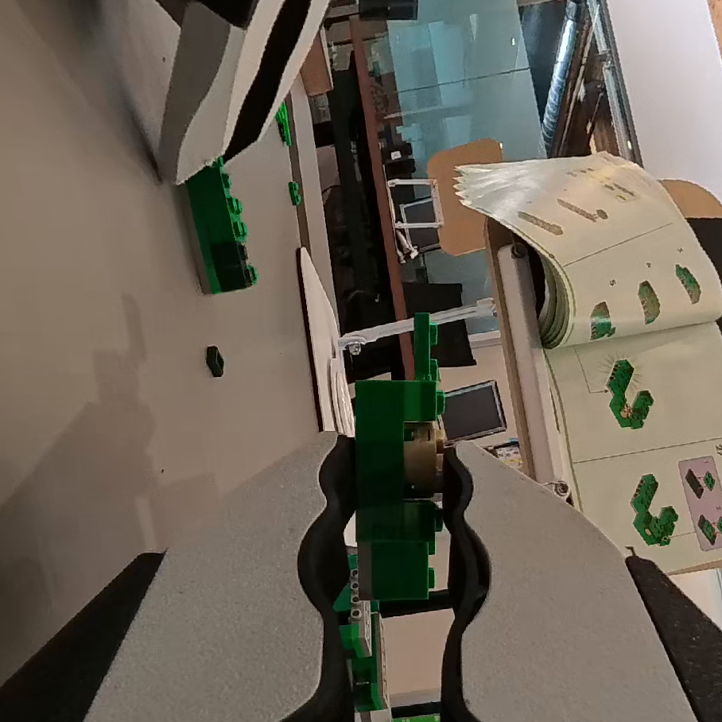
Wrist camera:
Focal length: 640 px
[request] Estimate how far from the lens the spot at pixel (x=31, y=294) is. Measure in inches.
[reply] About 5.3 inches.
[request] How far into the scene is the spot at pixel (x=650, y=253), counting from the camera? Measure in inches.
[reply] Somewhere near 20.0 inches.
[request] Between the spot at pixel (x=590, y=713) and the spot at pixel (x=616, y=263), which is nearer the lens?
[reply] That would be the spot at pixel (x=590, y=713).
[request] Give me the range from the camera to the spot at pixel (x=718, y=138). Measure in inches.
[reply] Looks like 173.1 inches.
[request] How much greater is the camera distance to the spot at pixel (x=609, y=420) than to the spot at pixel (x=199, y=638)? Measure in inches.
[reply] Estimated 16.3 inches.
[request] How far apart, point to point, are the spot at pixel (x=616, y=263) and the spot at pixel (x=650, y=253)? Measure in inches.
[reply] The distance is about 1.7 inches.
